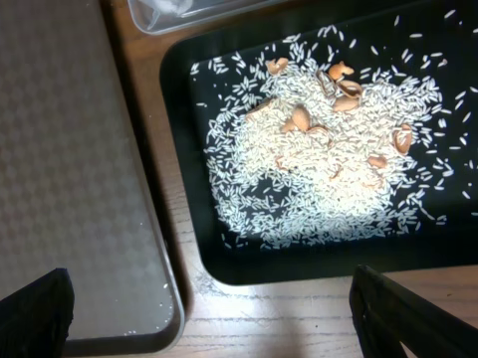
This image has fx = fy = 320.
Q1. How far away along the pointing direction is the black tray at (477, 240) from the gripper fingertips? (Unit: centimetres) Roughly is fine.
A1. Roughly 12 centimetres ahead of the tips.

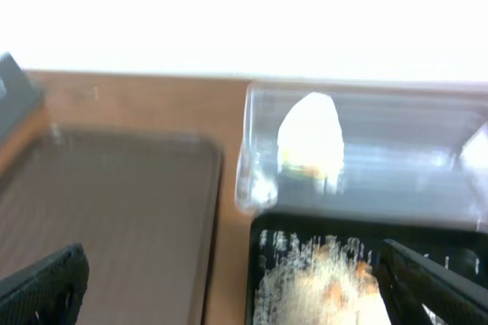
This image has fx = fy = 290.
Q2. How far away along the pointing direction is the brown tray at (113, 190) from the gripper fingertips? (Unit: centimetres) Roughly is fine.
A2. Roughly 26 centimetres ahead of the tips.

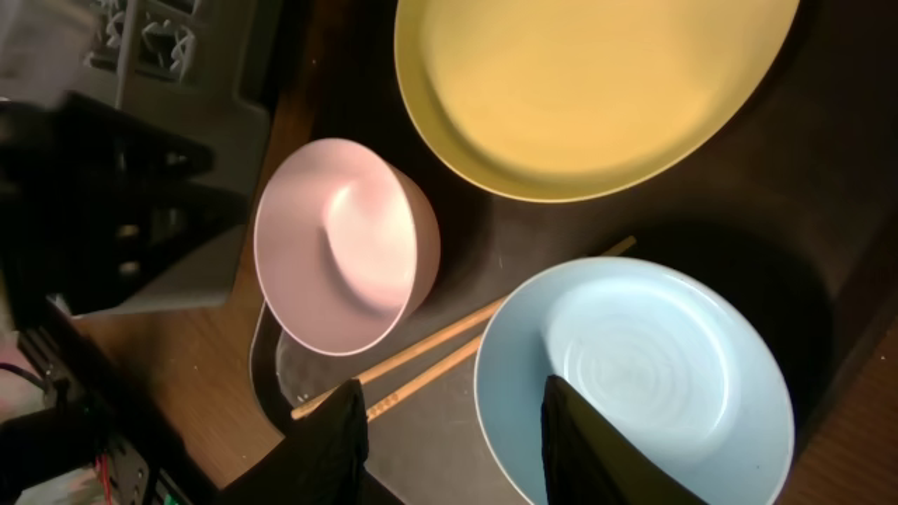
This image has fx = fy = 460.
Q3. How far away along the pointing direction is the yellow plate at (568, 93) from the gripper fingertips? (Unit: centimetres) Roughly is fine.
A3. Roughly 17 centimetres ahead of the tips.

